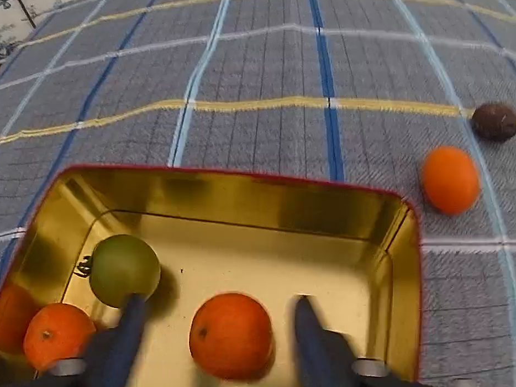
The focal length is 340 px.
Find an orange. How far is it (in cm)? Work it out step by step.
Position in the image: (231, 334)
Opposite edges: (189, 337), (274, 337)
Span in pixels = 274 - 189 = 85 px
Physical span ≈ 3.5 cm
Distance = focal length · physical span / span in pixels = 340 · 3.5 / 85 = 14.0 cm
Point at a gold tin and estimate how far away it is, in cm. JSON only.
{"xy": [243, 193], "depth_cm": 15.0}
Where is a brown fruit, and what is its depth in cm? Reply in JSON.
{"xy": [495, 121], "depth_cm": 16.5}
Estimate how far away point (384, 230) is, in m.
0.142
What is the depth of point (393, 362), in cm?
11.6
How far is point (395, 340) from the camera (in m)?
0.119
